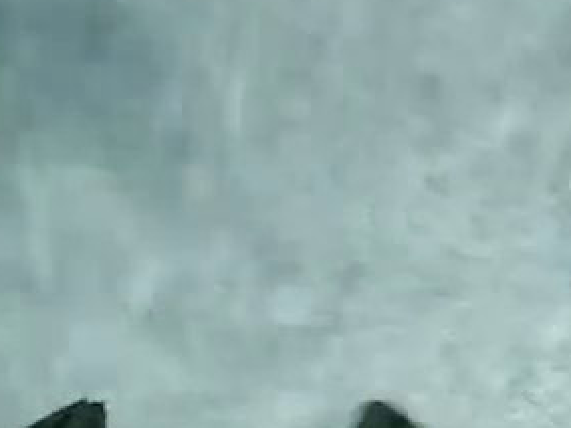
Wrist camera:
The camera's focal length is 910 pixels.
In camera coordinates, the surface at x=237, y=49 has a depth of 0.15 meters.
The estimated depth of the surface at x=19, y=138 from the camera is 0.15 meters.
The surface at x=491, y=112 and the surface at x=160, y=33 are 0.05 meters apart.
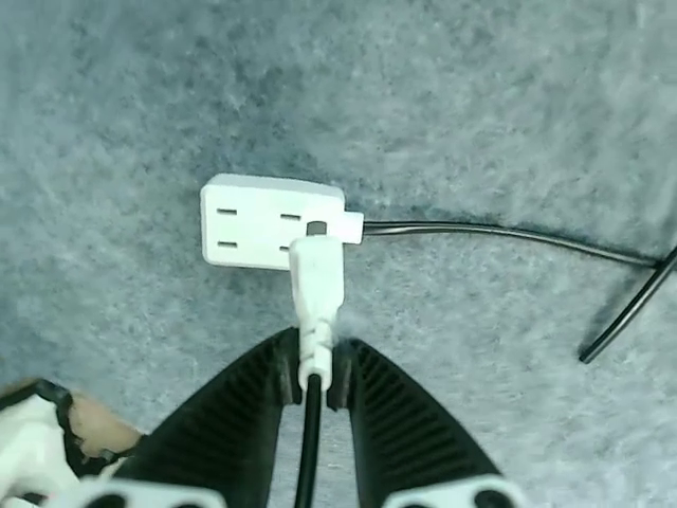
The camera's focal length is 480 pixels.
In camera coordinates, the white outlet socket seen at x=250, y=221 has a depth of 0.16 meters.
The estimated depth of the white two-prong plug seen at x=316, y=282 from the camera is 0.13 meters.
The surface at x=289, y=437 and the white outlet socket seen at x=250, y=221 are 0.11 meters apart.
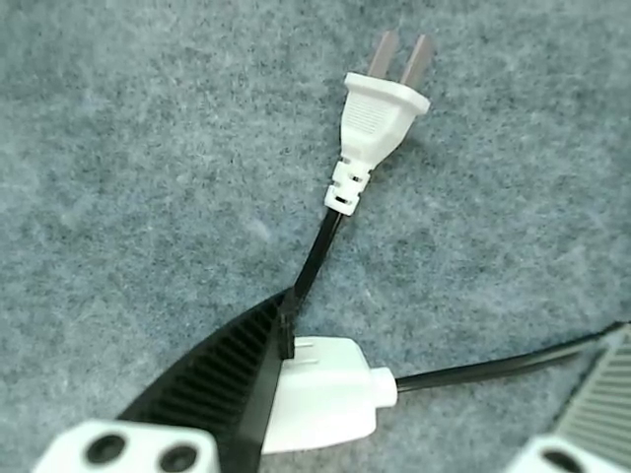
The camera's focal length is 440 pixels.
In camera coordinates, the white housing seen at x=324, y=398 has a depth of 0.11 meters.
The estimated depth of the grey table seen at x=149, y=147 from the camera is 0.14 meters.
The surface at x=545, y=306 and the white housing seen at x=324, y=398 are 0.07 meters apart.
